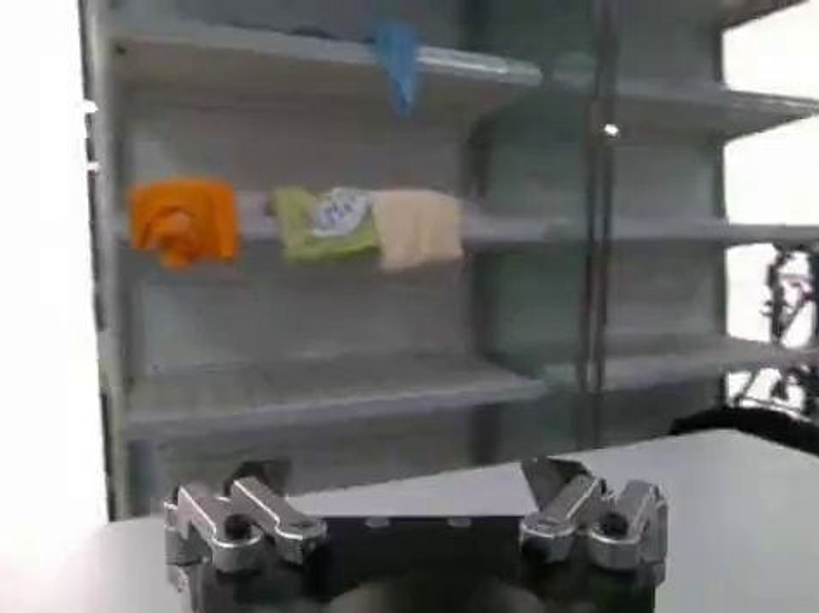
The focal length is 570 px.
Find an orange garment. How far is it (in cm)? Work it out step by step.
Pixel: (182, 211)
Endpoints: (132, 223), (237, 223)
Size in pixels = 237 - 132 = 105 px
Actual size: about 17.9 cm
Depth = focal length * actual size / size in pixels = 570 * 17.9 / 105 = 97.2 cm
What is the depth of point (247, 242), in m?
1.068
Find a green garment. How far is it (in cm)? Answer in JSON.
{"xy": [308, 247], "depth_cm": 107.6}
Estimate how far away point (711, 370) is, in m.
1.495
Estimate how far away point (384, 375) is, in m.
1.341
